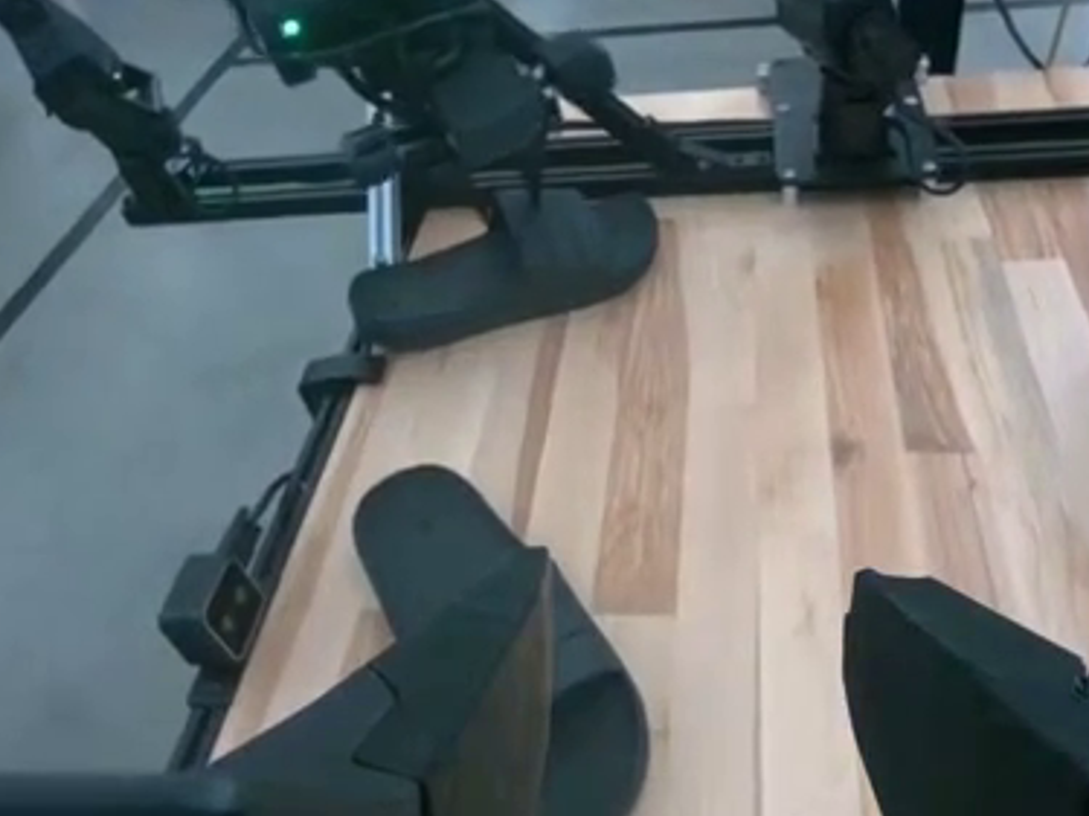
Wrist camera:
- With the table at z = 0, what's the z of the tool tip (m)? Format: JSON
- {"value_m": 0.341}
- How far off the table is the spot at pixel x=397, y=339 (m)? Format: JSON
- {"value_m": 0.017}
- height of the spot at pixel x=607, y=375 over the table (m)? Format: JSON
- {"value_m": 0.000}
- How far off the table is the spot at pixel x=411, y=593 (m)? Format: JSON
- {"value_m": 0.042}
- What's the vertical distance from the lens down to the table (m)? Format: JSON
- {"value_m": 0.433}
